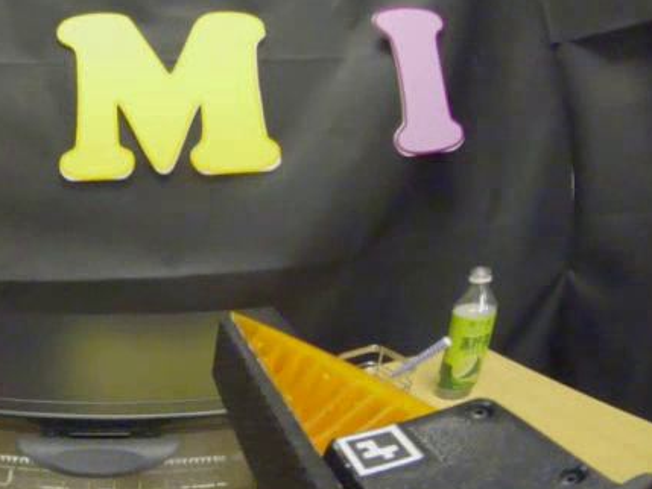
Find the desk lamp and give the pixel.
Not in view.
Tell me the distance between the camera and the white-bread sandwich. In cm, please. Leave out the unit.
No white-bread sandwich in view.
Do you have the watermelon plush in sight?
No.
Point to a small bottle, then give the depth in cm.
(467, 333), 60.6 cm
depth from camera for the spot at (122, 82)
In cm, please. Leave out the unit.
64.9
